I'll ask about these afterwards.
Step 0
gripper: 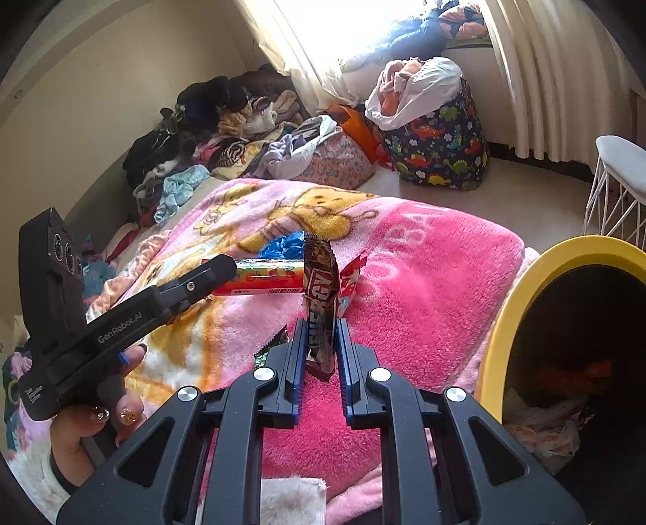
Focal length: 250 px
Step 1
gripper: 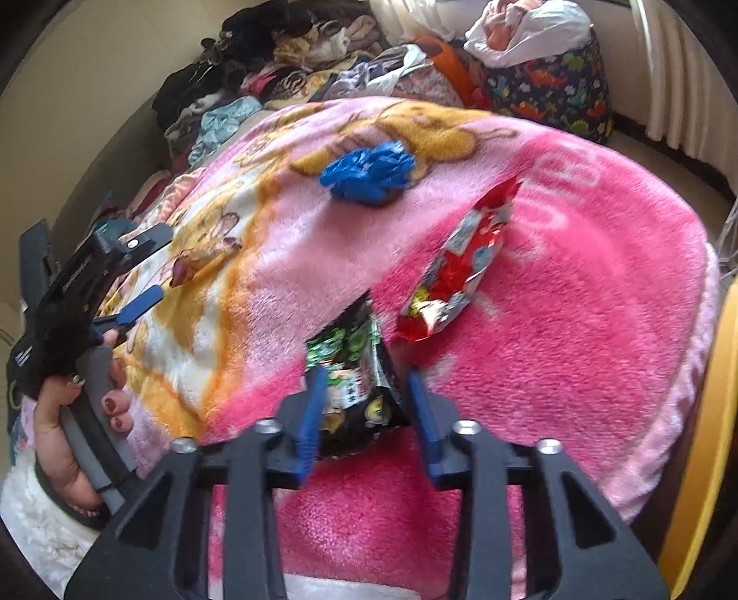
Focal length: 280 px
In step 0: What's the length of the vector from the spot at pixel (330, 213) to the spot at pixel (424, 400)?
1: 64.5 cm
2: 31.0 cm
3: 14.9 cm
2
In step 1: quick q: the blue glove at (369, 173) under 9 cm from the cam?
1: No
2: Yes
1
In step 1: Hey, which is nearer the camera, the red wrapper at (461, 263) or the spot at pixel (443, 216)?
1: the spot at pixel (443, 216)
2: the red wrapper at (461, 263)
2
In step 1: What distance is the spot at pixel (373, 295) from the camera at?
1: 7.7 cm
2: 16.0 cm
2
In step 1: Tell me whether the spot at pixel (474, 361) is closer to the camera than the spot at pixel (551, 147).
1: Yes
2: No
1
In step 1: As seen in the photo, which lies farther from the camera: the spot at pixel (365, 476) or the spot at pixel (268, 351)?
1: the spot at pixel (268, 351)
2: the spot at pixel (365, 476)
1
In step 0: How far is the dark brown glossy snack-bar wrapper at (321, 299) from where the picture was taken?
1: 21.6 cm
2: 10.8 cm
2
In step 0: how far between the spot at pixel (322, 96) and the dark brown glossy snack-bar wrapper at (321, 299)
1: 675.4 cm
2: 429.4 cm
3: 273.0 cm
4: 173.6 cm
4
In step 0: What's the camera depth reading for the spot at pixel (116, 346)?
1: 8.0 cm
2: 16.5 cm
1
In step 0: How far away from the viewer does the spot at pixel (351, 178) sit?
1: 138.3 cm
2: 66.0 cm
1
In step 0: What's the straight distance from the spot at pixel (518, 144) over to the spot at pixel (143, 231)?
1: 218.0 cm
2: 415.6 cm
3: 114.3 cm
1
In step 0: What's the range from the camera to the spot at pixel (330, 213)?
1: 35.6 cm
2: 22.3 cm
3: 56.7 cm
1
